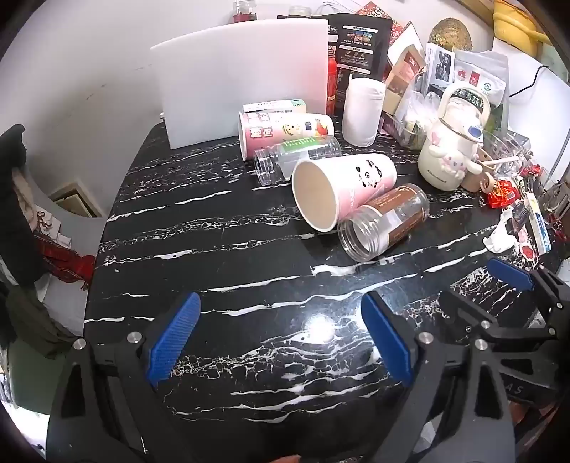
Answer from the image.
When you look at this photo, can you tell me which of the two, the black marble table seen at (221, 256) or the spot at (375, 77), is positioned farther away from the camera that took it? Reply in plain English. The spot at (375, 77) is deeper.
What's the distance from my viewpoint to the pink cartoon cup seen at (285, 132)? Reply in plain English. About 33.8 cm from the camera.
What's the range from the camera to the pink panda paper cup seen at (346, 189)? Reply in plain English. The depth is 23.1 cm.
